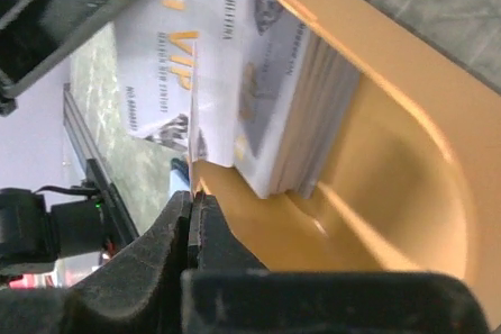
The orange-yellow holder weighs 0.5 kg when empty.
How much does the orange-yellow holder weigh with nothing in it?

It weighs 0.5 kg when empty.

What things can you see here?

I can see black gripper fingers, white printed cards or booklets, an orange-yellow holder, a grey surface and some black equipment on the left.

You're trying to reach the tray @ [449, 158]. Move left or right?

right

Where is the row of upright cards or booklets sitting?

They are standing inside the orange-yellow holder.

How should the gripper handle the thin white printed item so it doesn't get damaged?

Pinch it gently by its edge and move it slowly so it doesn't bend or crease.

